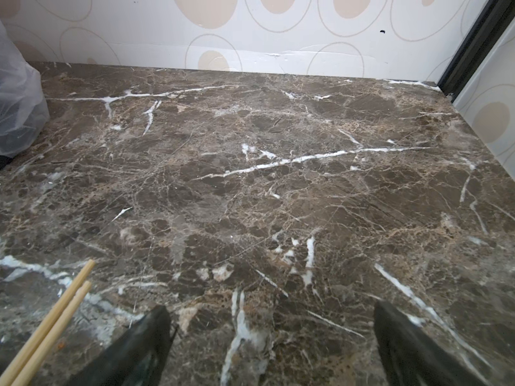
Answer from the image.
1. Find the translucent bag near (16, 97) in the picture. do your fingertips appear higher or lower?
The fingertips are lower in the picture.
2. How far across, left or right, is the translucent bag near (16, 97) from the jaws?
Estimate: 0.258 meters to the left.
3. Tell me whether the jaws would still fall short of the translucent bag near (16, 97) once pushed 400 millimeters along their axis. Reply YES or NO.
NO
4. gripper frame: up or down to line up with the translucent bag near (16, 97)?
The gripper should go up.
